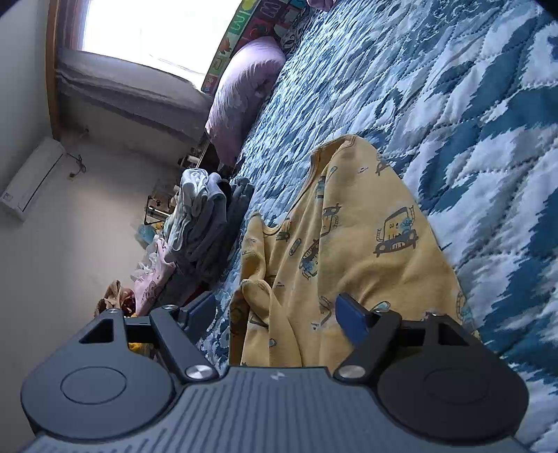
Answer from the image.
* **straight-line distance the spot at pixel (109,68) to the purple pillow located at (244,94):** 1309 mm
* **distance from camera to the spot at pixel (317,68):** 492 mm
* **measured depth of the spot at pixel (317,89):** 403 mm
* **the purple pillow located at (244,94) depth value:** 1103 mm
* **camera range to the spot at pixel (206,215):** 547 mm
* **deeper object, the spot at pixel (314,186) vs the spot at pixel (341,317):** the spot at pixel (314,186)
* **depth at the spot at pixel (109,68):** 1364 mm
